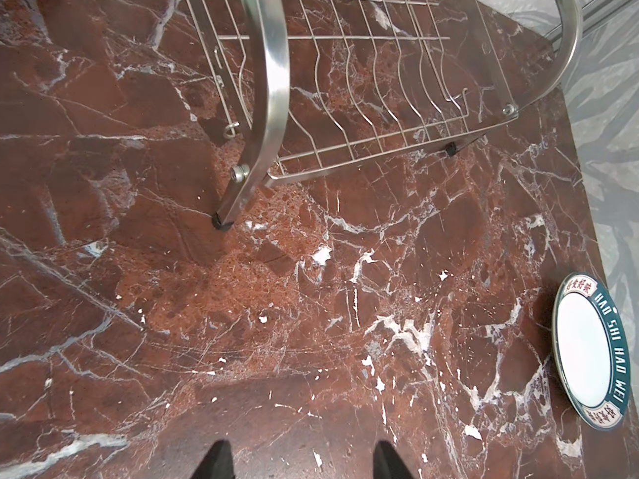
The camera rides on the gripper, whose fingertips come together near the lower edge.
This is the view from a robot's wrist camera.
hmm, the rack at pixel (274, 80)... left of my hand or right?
left
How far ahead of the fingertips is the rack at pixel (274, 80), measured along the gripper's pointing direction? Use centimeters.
9.6
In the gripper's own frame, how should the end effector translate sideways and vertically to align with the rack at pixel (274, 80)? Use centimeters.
left: 1.2, up: 9.3
